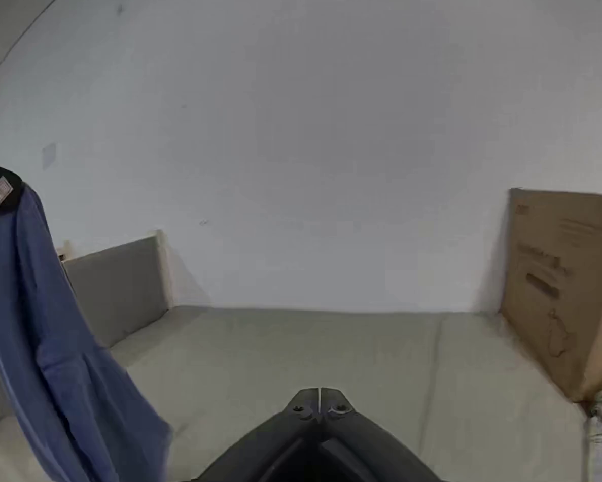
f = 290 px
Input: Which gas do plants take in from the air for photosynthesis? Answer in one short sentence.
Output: Plants take in carbon dioxide for photosynthesis.
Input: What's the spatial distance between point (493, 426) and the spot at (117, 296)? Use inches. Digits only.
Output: 50.7
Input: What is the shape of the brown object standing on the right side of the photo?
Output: Boxy, with flat sides
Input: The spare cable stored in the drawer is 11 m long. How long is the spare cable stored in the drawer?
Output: The spare cable is 11 m long.
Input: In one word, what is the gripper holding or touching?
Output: Nothing
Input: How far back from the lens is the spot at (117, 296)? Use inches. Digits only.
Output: 39.1
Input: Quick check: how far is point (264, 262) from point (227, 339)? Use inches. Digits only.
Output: 14.6
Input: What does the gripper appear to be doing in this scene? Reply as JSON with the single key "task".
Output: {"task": "no clear task yet; the gripper is closed and empty over a pale grey-green surface"}
